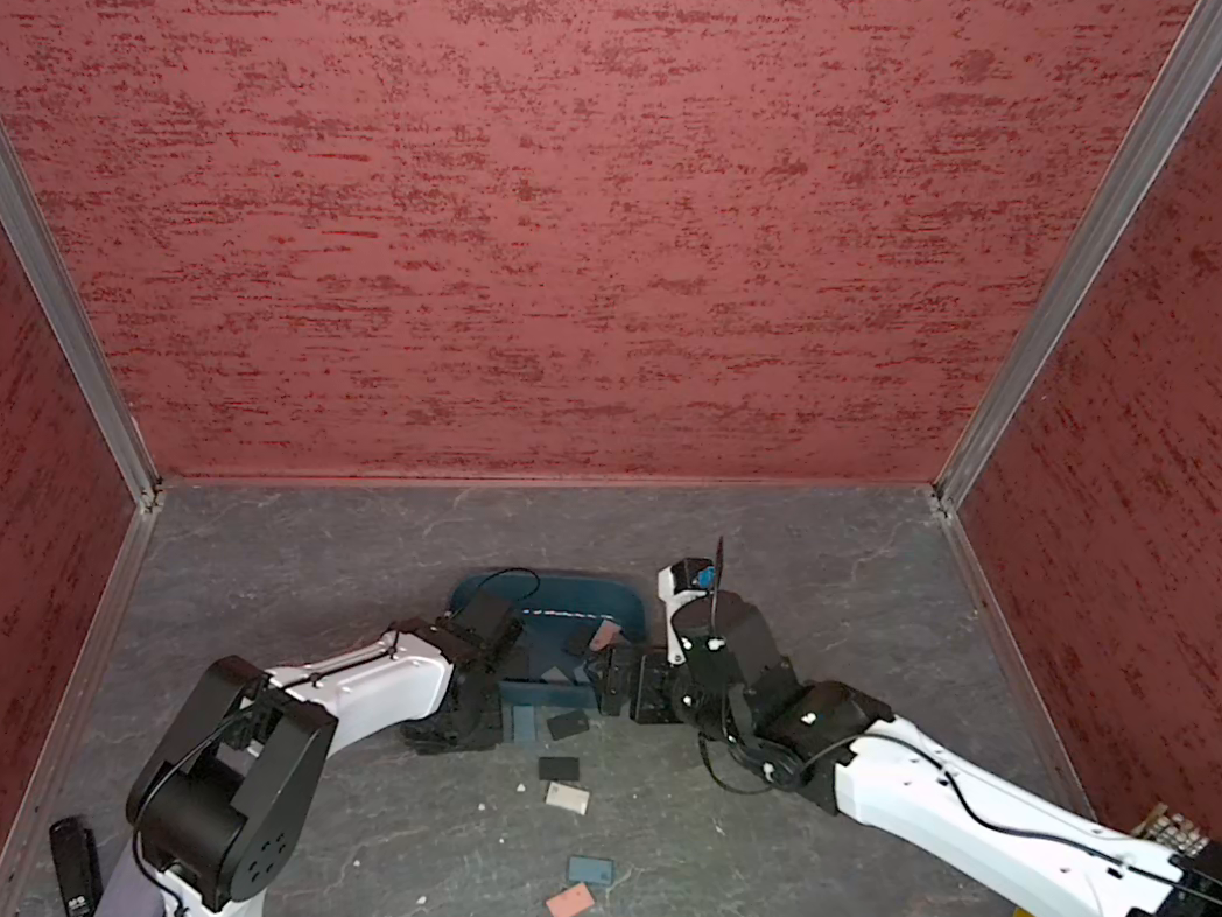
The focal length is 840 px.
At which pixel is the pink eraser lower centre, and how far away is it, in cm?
(576, 901), 85.4 cm
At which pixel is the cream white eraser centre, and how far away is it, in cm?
(564, 795), 92.7 cm
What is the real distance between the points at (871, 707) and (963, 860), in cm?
11.3
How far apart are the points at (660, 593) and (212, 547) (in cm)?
67.0
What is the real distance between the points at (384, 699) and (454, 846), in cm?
34.4
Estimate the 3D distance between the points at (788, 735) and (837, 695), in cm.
5.2
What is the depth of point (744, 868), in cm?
88.3
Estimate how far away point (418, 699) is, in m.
0.660
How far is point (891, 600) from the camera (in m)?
1.109
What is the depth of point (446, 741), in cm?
84.0
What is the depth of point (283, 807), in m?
0.506
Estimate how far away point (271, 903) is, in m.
0.860
